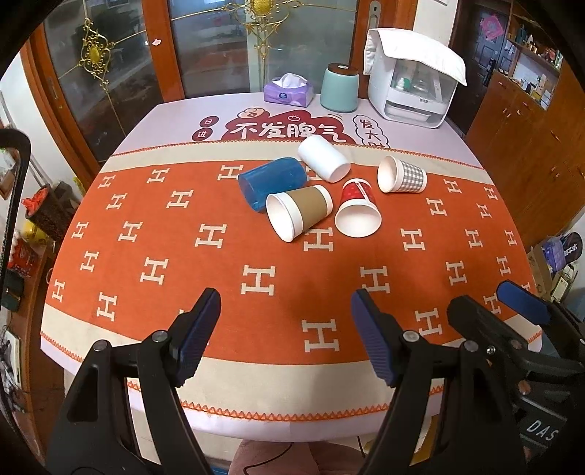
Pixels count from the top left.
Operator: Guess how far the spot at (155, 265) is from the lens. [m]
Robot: I'd say 0.326 metres.
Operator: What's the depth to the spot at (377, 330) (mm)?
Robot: Estimated at 84 millimetres.
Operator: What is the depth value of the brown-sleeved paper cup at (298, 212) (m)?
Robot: Roughly 0.315 metres.
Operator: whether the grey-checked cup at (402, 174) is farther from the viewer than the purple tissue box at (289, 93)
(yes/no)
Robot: no
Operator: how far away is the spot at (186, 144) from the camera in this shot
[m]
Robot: Estimated at 0.501 metres.
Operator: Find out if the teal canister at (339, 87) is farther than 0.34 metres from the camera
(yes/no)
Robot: yes
